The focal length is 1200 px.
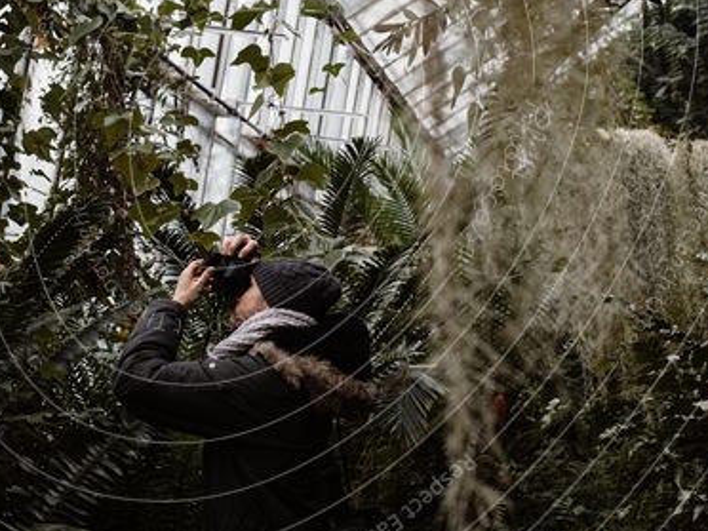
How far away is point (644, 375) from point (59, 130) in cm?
134

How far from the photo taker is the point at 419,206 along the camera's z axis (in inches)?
95.8

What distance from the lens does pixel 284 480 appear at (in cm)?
210

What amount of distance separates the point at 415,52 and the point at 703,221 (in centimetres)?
56

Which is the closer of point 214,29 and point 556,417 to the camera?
point 556,417

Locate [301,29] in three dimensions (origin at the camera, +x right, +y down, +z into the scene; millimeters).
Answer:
(-116, -525, 2642)

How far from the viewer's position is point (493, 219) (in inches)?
84.5

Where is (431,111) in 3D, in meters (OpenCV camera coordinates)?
(0.14, -0.28, 2.17)

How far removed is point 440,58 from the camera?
2.11m

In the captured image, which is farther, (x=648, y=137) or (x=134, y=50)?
(x=134, y=50)

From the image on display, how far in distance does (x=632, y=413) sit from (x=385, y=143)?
0.72 metres

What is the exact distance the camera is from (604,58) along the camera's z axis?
6.60 ft

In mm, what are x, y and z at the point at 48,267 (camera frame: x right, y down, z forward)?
(-605, 4, 2345)

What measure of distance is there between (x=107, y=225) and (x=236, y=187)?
0.38 m

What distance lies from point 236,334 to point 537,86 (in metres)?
0.68

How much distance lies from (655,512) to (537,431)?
0.24 metres

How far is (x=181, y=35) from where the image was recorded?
2735mm

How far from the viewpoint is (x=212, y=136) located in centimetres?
277

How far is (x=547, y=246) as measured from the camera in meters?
2.12

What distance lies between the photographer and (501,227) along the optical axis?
2.14 meters

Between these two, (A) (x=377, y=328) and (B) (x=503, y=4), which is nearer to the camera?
(B) (x=503, y=4)
